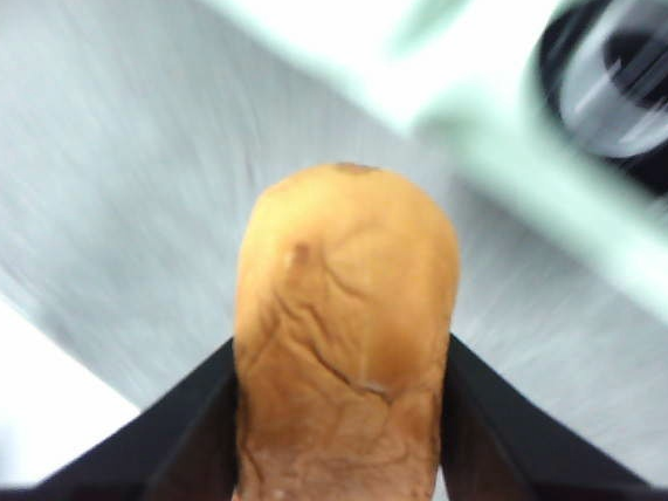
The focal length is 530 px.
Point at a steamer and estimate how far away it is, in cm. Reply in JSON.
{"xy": [624, 79], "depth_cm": 13.0}
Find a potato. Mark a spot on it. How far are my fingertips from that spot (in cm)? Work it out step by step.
Where the fingertips would meet: pixel (339, 345), depth ~ 12.3 cm
Potato: pixel (344, 315), depth ~ 9.1 cm
Forward = object depth - fingertip depth = 9.1 - 12.3 = -3.2 cm
Right of the fingertips ~ 0.1 cm
Down from the fingertips ~ -1.3 cm
Straight-line distance = sqrt(forward**2 + right**2 + down**2) = sqrt((-3.2)**2 + 0.1**2 + (-1.3)**2) = 3.5 cm
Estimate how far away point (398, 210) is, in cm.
9.5
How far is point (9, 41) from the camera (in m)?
0.259
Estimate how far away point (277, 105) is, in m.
0.230
